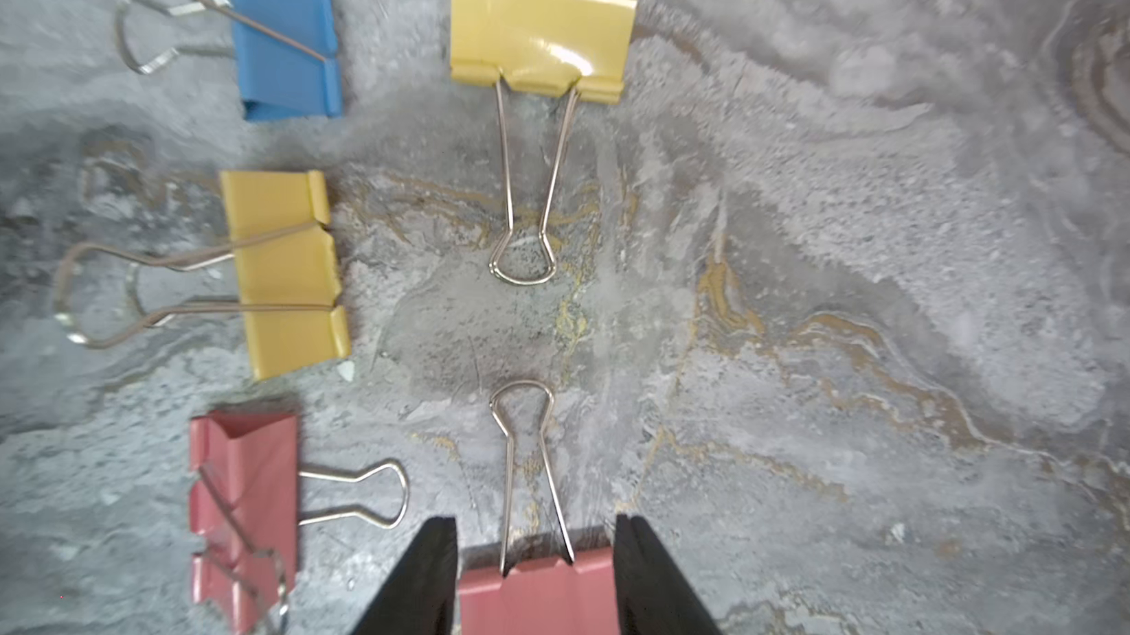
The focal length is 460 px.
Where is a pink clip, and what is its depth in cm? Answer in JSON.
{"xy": [242, 447], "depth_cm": 12.3}
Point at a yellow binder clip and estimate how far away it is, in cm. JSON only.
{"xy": [279, 250], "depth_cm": 12.5}
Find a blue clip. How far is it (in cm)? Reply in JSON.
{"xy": [288, 84], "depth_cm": 12.5}
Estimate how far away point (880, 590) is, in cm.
16.9
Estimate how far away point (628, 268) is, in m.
0.151
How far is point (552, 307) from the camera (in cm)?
14.9
